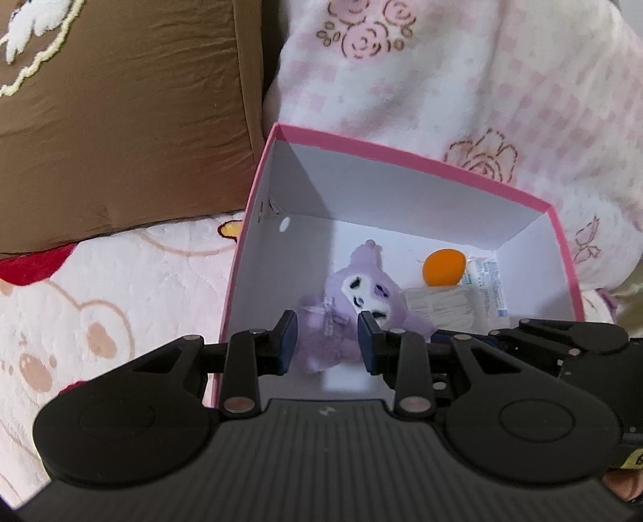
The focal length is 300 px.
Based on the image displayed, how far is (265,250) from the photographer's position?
282 millimetres

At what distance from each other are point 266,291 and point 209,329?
0.202ft

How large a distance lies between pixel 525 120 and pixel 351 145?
17.8 centimetres

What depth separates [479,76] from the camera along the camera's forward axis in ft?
0.633

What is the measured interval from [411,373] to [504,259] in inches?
12.38

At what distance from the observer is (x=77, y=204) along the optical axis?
203 mm

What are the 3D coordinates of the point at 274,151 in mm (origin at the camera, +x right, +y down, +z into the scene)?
(-40, -78, 232)

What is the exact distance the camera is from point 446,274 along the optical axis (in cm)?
27.8

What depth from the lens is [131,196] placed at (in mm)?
224

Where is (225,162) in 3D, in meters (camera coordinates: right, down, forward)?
(-0.085, -0.074, 0.241)

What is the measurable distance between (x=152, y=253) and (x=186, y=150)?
104mm

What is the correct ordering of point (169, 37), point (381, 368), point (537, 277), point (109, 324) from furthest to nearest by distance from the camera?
point (537, 277)
point (109, 324)
point (169, 37)
point (381, 368)

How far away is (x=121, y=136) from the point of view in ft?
0.600

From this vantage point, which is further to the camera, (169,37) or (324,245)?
(324,245)

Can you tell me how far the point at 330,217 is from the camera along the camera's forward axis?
0.310m

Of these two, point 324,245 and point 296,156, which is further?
point 324,245

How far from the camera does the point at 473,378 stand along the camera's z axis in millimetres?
66
